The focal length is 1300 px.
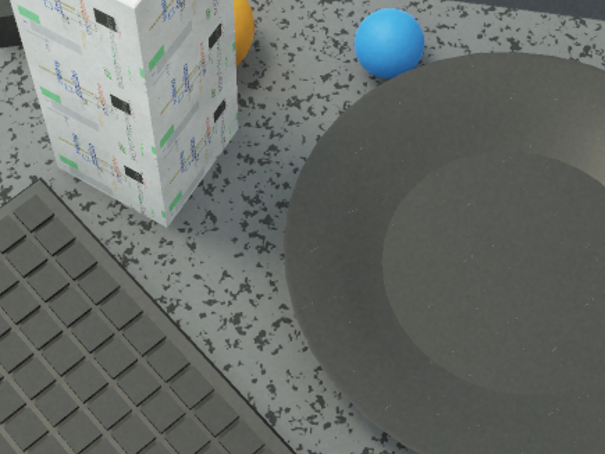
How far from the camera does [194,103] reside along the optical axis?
65.5 cm

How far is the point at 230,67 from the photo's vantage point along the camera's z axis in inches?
26.71

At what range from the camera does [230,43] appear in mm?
661

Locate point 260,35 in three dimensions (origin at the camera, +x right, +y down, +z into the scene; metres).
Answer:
(-0.025, -0.113, 0.773)

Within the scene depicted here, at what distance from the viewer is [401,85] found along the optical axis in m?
0.73

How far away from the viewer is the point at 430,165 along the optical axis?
28.68 inches

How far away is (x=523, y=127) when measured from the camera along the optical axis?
737mm

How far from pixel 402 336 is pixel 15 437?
20.4 cm

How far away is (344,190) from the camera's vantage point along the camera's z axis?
709 mm

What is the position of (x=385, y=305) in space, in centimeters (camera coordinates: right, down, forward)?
(4.4, 4.1, 68.9)

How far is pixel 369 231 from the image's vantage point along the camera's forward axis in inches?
27.83

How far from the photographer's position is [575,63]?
0.74 m

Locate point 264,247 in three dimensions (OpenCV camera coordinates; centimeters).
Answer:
(-2.0, 1.1, 70.9)
